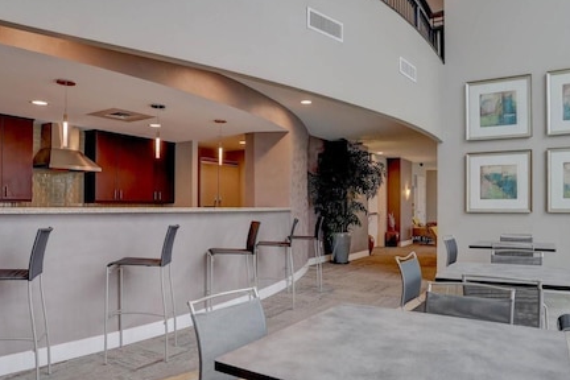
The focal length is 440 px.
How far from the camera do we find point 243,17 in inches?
146

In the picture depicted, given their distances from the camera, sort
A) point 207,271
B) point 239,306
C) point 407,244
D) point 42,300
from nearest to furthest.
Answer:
point 239,306, point 42,300, point 207,271, point 407,244

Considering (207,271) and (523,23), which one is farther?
(523,23)

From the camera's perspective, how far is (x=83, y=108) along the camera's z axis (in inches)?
217

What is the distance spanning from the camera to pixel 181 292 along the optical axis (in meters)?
4.36

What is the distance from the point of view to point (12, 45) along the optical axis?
3.33 metres

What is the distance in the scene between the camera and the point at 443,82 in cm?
700

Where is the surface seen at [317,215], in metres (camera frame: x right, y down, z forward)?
(0.65, 0.52, 8.81)

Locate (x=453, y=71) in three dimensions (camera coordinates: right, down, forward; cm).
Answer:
(266, -186, 696)

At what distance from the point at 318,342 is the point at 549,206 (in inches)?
227

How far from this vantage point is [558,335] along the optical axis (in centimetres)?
161

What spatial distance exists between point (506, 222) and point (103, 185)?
6.29 metres

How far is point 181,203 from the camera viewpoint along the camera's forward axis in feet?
27.3

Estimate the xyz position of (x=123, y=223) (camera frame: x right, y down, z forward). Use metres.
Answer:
(-1.43, 0.30, 3.91)

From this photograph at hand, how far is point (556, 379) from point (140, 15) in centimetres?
310

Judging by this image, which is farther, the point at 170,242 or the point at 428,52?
the point at 428,52

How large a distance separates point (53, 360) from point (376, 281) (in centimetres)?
489

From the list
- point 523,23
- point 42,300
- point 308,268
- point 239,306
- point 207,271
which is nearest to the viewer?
point 239,306

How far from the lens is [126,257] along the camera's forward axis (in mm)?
3866

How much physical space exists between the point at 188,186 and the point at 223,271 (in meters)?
3.63

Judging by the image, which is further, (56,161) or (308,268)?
(308,268)

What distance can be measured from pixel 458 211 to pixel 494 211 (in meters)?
0.51

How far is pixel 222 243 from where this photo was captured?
16.2ft
